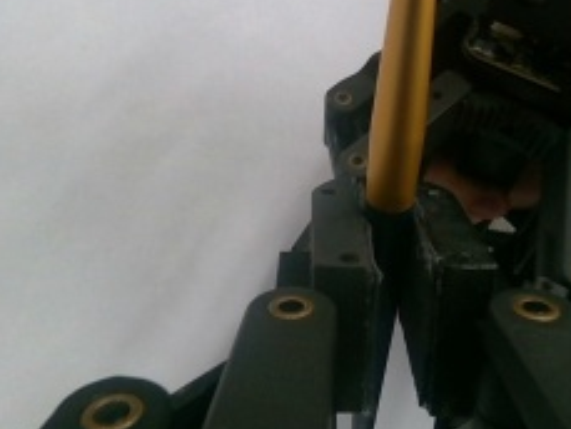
1. What's the distance to the surface at (128, 235) from the camera position? I need it in mm.
~212 millimeters
2. Find the depth of the surface at (452, 315). I need it in mm.
~80 millimeters
3. Looking at this photo, what's the depth of the surface at (61, 160)? I need it in mm.
~209 millimeters
